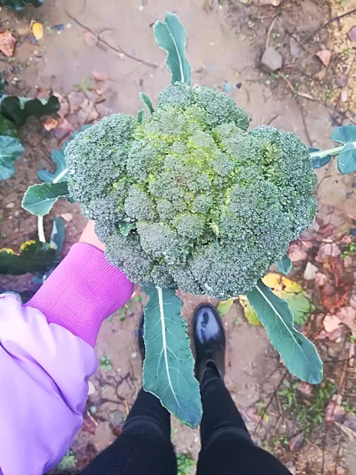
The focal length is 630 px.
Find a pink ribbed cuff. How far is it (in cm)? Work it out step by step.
Pixel: (83, 292)
Edge pixels: (48, 321), (112, 266)
Size in the image = √((112 - 48)² + (321 - 266)²) = 84 px
Actual size ≈ 8.6 cm
Depth = focal length × actual size / size in the image = 630 × 8.6 / 84 = 64.5 cm
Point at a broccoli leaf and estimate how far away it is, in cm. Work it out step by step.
Pixel: (170, 357)
Edge pixels: (155, 287), (185, 423)
Size in the image = √((185 - 155)² + (423 - 287)²) = 139 px
Actual size ≈ 13.0 cm
Depth = focal length × actual size / size in the image = 630 × 13.0 / 139 = 58.9 cm
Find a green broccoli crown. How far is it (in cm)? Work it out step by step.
Pixel: (192, 192)
Edge pixels: (69, 168), (313, 215)
Size in the image = √((313 - 69)² + (215 - 168)²) = 248 px
Actual size ≈ 21.5 cm
Depth = focal length × actual size / size in the image = 630 × 21.5 / 248 = 54.6 cm
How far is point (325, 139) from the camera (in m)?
0.795
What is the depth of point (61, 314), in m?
0.619
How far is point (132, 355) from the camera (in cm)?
78.3
